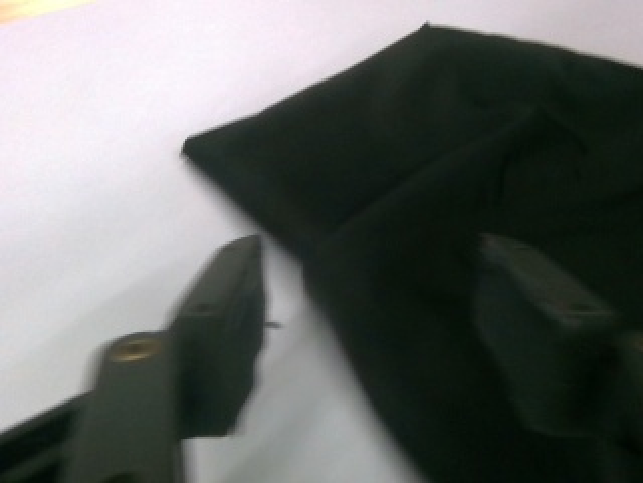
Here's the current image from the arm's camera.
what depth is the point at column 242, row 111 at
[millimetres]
188 mm
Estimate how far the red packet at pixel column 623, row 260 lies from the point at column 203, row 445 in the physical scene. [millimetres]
Red packet not visible
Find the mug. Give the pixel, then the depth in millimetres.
No mug in view
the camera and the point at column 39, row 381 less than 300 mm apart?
Yes
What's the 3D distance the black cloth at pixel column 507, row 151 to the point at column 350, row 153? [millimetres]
66 mm
